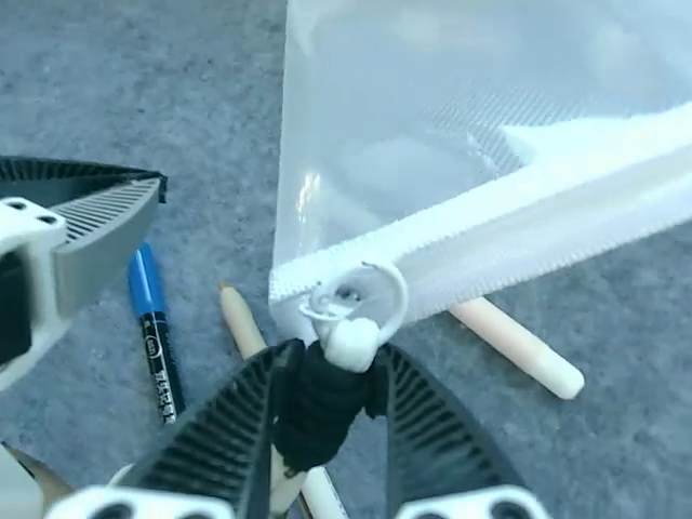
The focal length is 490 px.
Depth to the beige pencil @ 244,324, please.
20.1cm
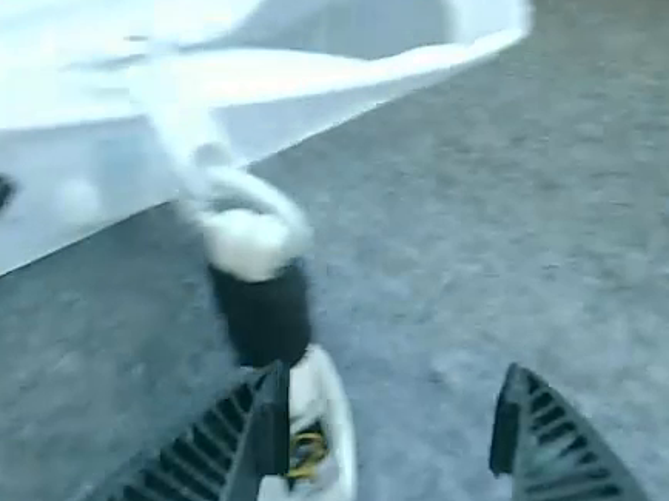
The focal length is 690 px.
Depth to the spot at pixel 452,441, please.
22.2cm
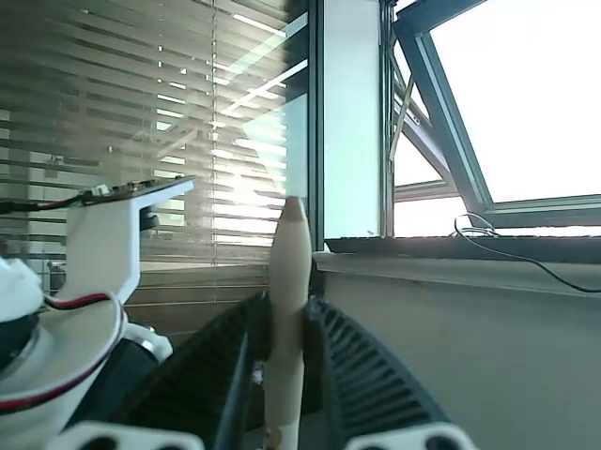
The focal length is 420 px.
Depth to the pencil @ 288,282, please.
11.9cm
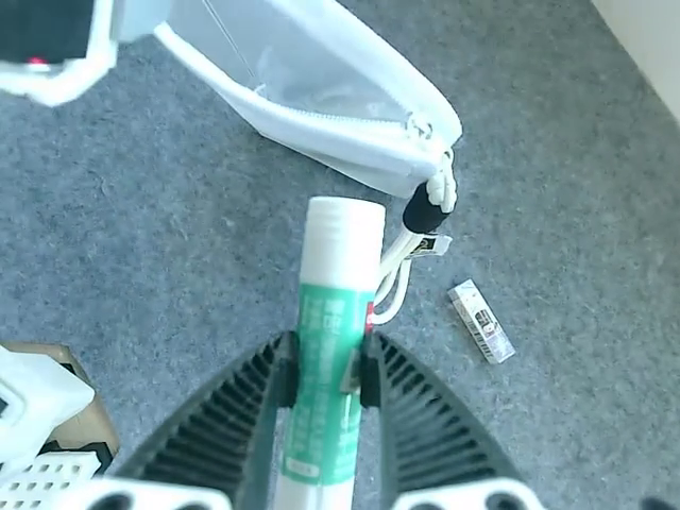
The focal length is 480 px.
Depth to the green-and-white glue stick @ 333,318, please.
12.4cm
